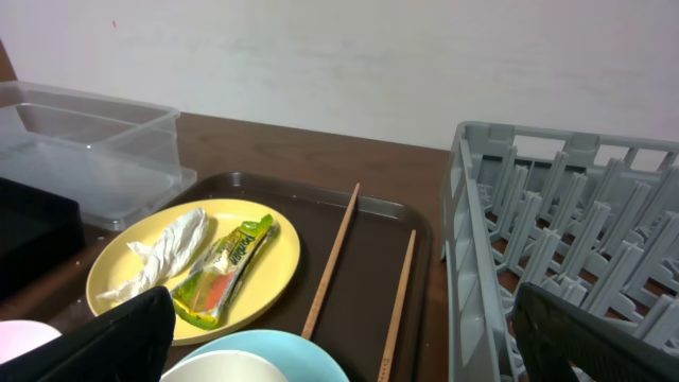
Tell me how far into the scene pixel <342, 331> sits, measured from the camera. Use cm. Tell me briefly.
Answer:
The range from the camera to pixel <342, 331> is 27.7 centimeters.
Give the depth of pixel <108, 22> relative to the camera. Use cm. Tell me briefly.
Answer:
The range from the camera to pixel <108, 22> is 67.9 centimeters.
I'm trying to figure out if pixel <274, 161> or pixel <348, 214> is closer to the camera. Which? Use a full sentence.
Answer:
Looking at pixel <274, 161> and pixel <348, 214>, what sits nearer the lens is pixel <348, 214>.
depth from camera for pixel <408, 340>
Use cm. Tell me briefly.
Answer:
The camera sees pixel <408, 340> at a depth of 27.1 centimeters.
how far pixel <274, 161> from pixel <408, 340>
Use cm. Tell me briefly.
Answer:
Pixel <274, 161> and pixel <408, 340> are 35.0 centimeters apart.
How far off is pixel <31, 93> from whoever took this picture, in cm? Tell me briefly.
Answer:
By my estimate, pixel <31, 93> is 51.2 centimeters from the camera.
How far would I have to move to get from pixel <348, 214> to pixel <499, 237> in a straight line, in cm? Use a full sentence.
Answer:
The segment joining pixel <348, 214> and pixel <499, 237> has a length of 16.8 centimeters.
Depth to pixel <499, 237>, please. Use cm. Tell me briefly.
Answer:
Measured from the camera, pixel <499, 237> is 37.7 centimeters away.
